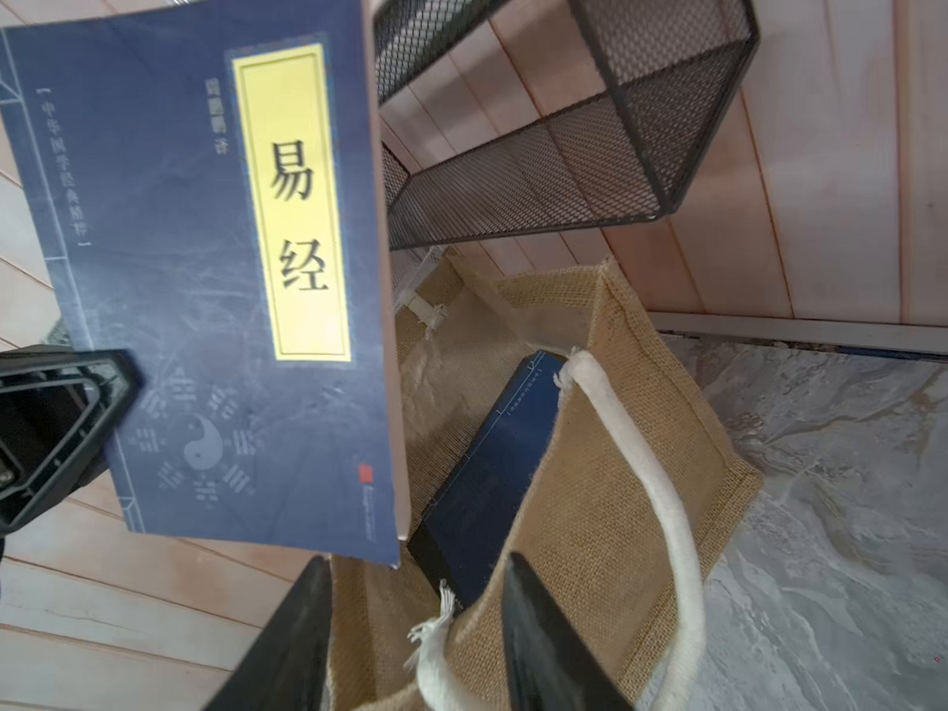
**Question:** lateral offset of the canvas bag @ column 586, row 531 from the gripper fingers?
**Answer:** Something like 98 mm to the right.

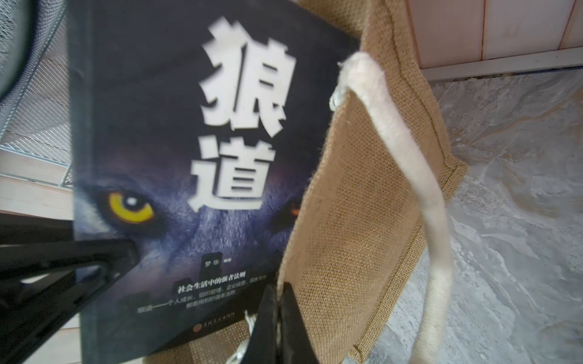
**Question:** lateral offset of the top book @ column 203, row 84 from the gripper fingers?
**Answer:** Something like 33 mm to the left.

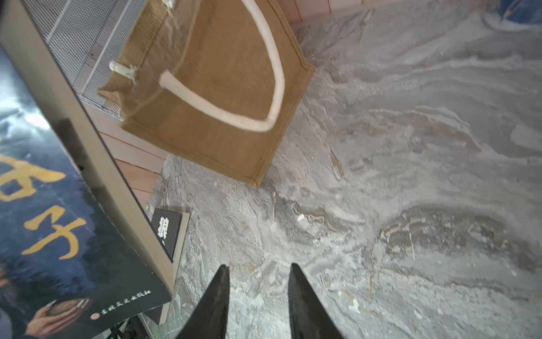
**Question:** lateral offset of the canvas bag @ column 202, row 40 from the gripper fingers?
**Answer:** Something like 66 mm to the left.

